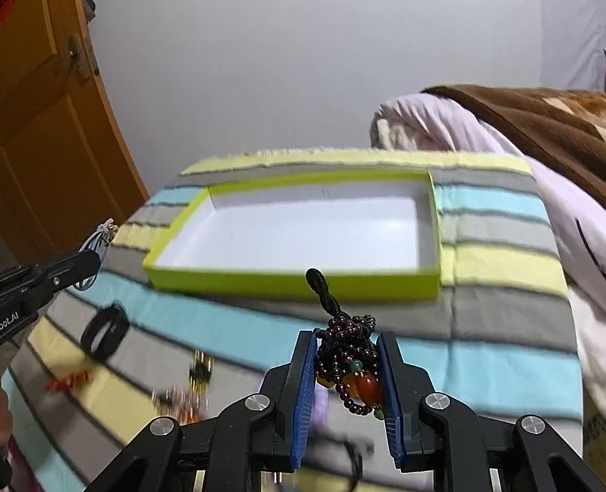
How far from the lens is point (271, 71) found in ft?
3.874

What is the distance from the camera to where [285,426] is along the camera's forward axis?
6.8 centimetres

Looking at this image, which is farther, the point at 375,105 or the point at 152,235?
the point at 375,105

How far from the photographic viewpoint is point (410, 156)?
16.09 inches

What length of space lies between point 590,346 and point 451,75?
1398 mm

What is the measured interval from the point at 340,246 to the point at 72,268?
0.229m

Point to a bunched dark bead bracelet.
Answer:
[349, 354]

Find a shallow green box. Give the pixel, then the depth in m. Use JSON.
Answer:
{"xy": [295, 282], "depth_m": 0.244}

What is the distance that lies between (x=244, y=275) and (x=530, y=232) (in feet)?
0.873

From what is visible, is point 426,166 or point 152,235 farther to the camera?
point 152,235

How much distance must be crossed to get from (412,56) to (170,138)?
1.138 metres

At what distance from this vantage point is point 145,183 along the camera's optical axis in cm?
141.4

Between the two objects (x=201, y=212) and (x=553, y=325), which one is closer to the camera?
(x=553, y=325)

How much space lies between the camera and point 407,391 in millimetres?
76

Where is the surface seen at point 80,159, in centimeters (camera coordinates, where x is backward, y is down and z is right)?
(-95.8, -33.4, -85.9)

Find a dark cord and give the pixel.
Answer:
[341, 478]

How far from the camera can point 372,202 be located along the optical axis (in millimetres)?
343

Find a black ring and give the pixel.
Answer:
[105, 326]

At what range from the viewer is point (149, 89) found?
1.147 metres

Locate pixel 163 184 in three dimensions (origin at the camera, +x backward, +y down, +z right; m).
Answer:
(-1.433, -0.305, -0.691)

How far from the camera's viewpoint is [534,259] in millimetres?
220

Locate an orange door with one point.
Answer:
(21, 86)
